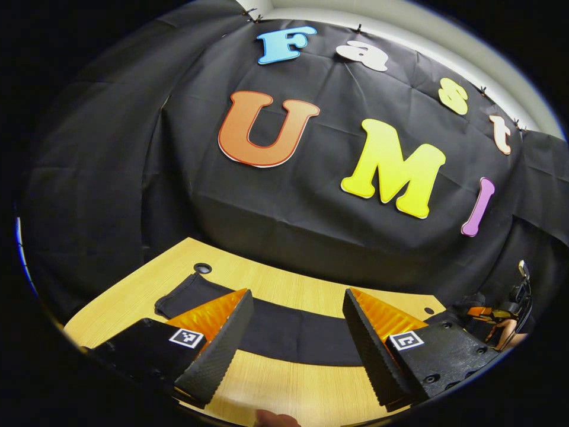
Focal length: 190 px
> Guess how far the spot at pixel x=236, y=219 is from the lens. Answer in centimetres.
60.1 centimetres
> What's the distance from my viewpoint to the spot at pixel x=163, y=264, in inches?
16.9 inches
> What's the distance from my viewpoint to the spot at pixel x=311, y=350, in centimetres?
28.5 centimetres
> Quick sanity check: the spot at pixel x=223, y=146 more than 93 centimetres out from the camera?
nope
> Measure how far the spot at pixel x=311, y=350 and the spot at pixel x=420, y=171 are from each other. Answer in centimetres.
66.1 centimetres
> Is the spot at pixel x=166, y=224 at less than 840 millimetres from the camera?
yep
